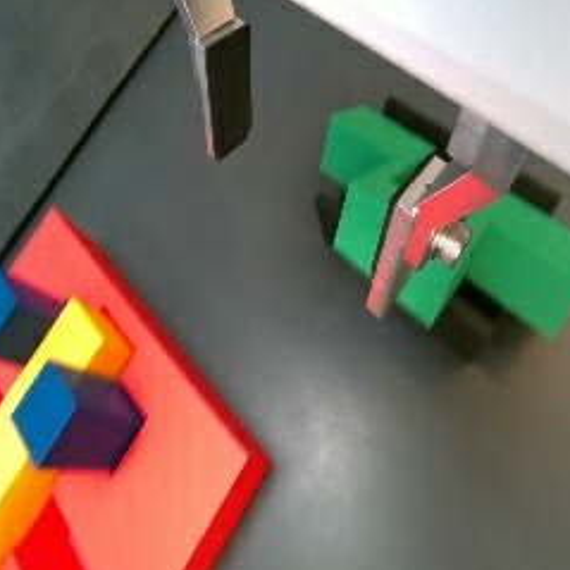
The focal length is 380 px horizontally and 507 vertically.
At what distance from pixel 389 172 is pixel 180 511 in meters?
0.188

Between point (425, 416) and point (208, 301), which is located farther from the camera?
point (208, 301)

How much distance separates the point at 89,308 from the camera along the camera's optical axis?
24.2 cm

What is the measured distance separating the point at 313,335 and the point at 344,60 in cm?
19.3

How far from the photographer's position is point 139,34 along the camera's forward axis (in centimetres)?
39.5

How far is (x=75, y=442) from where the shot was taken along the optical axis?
190 mm

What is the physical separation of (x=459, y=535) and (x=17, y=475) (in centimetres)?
26.1

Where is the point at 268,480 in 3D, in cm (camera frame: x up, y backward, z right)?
(-10.0, -25.6, -1.2)

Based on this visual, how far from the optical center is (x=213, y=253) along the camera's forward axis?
316 mm

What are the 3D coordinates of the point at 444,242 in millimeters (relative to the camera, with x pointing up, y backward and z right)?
(10, -116, 49)

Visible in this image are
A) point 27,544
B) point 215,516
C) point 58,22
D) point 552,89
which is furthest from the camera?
point 58,22

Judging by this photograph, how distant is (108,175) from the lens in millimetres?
372

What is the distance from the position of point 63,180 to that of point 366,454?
363 mm

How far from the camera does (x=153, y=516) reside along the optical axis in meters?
0.213

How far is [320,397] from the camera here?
26.2 cm

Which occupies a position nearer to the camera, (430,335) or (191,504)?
(191,504)

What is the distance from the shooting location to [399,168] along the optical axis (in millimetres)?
222

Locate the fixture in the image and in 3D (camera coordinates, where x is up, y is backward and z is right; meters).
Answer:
(523, 263), at (0.009, -0.203, 0.128)
